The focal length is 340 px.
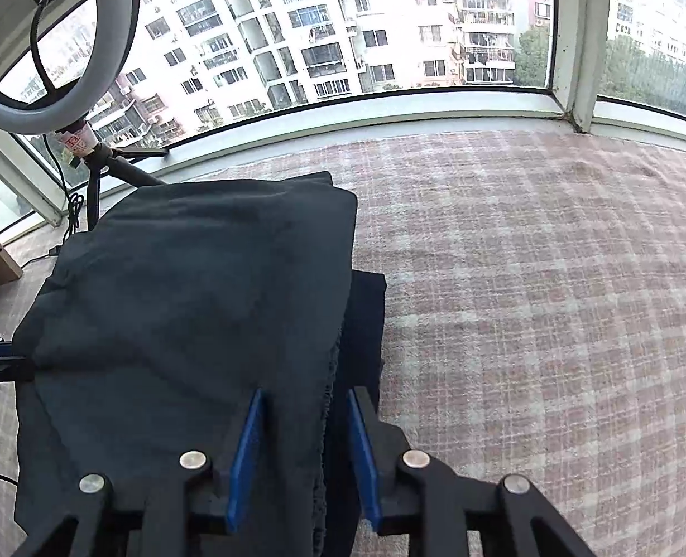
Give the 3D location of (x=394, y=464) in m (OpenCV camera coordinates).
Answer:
(0.014, 0.044, 0.073)

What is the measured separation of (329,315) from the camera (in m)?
0.126

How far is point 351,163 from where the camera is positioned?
37.8 centimetres

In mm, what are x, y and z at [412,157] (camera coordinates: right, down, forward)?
(80, -137, 366)

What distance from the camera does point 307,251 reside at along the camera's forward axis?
0.143 meters

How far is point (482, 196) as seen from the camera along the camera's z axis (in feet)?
1.044

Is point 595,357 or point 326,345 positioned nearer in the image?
point 326,345

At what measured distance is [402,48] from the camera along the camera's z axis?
372 millimetres

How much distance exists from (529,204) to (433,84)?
0.233m

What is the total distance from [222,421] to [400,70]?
0.457 metres

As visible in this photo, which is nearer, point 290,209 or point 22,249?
point 290,209

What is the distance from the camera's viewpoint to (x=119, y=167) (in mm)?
293

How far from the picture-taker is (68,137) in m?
0.223

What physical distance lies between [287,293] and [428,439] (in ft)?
0.514

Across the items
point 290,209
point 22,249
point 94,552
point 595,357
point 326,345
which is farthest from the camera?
point 22,249

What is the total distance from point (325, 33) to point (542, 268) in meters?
0.365

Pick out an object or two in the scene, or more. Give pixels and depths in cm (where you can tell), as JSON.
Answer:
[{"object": "ring light", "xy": [41, 35]}, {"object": "folded dark grey garment", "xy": [191, 314], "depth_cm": 14.4}, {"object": "pink plaid bedcover", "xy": [554, 297], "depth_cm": 25.0}]

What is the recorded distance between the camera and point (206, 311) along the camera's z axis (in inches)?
5.64
